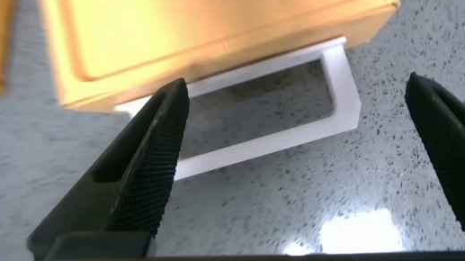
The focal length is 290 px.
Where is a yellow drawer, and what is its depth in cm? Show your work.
Pixel: (208, 13)
Edge pixels: (44, 24), (383, 24)
Size in the image = 383 − 44 = 339 px
Real size ≈ 20.4 cm
Depth = focal length × real size / size in the image = 290 × 20.4 / 339 = 17.5 cm
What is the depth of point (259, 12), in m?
0.161
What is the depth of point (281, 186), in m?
0.223
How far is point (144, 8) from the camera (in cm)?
16.8
